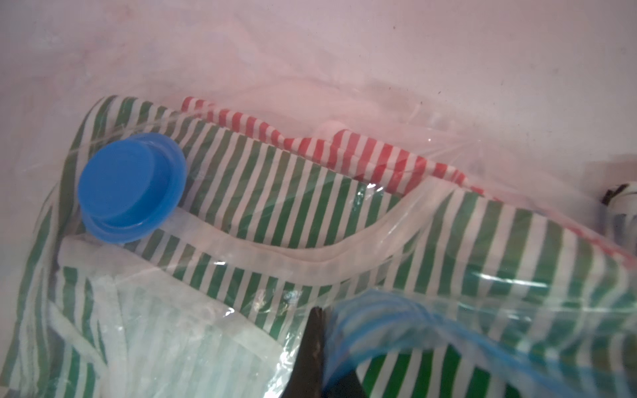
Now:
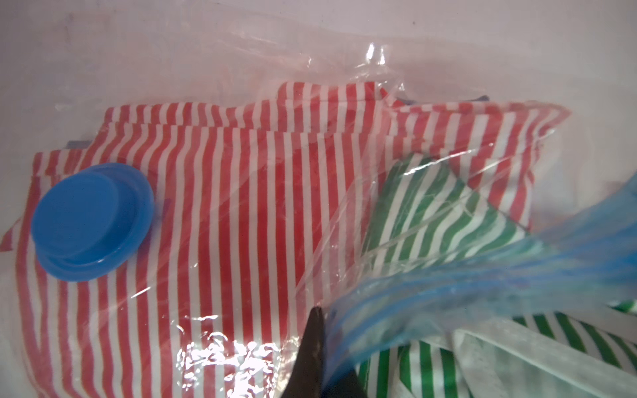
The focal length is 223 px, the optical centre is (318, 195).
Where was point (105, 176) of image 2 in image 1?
moved
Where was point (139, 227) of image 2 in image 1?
moved
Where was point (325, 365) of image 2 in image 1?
on the gripper
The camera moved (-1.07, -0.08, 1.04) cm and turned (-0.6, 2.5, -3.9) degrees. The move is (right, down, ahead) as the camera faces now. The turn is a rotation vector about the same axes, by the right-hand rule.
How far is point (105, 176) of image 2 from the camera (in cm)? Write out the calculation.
Match in image 1: it moved, so can't triangulate
Depth ≈ 11.4 cm
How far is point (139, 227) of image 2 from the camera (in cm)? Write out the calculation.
Match in image 1: it moved, so can't triangulate
Depth ≈ 11.3 cm
